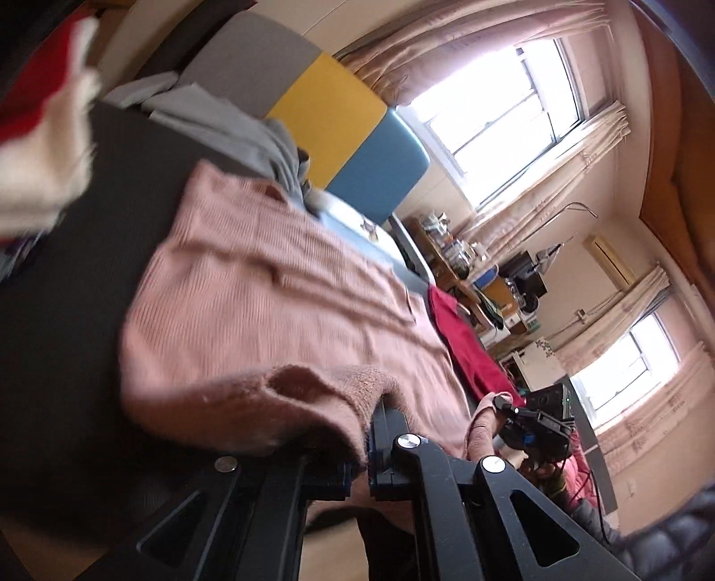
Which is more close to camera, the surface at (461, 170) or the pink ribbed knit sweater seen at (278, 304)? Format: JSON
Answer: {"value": "pink ribbed knit sweater seen at (278, 304)"}
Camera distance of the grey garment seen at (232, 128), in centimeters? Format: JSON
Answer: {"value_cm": 58.4}
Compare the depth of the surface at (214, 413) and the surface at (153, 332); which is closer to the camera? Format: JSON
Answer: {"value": "surface at (214, 413)"}
